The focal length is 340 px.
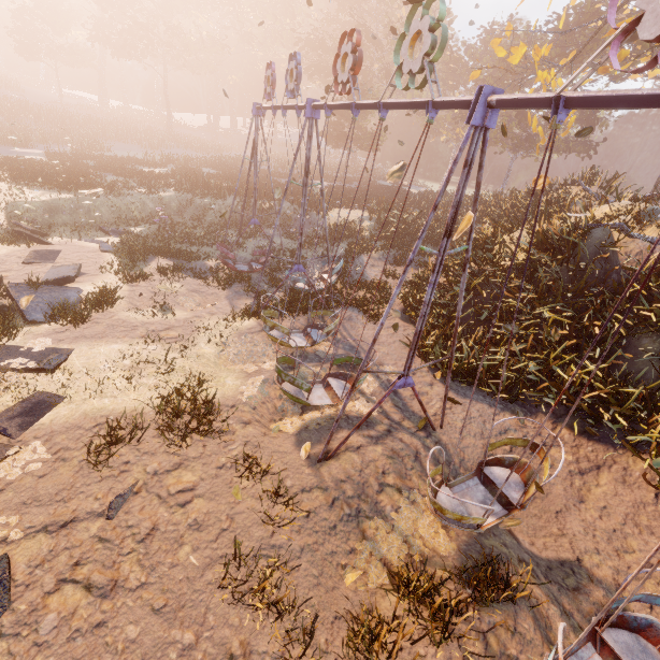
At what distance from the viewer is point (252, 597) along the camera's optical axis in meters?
4.62

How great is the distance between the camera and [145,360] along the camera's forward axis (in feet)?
27.8

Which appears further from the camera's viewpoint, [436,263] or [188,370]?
[188,370]

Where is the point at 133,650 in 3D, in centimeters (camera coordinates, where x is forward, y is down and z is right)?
(399, 375, -230)

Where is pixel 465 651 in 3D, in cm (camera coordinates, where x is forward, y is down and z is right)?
(444, 413, 174)

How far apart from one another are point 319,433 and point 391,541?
250cm

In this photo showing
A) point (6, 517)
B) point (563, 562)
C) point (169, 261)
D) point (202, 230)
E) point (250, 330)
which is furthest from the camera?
point (202, 230)

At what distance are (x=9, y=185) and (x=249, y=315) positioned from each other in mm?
18220

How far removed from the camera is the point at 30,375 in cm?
762

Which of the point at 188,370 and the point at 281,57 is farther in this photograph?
the point at 281,57

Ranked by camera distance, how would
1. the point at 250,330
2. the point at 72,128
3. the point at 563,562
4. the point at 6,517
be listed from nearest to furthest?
the point at 6,517
the point at 563,562
the point at 250,330
the point at 72,128

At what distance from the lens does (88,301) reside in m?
9.88

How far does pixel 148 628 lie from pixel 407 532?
4093mm

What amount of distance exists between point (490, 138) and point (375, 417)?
47.4 metres

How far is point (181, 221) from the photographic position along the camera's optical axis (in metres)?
19.3

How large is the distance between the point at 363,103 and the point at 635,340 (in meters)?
8.82

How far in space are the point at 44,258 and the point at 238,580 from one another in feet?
46.5

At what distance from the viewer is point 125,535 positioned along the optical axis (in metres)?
5.05

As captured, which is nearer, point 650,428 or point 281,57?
point 650,428

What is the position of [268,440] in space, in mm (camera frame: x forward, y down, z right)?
(7065, 2270, -1277)

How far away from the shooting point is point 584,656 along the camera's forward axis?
4539mm

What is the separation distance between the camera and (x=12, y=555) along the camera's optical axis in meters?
4.64

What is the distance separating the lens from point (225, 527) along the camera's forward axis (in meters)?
5.35
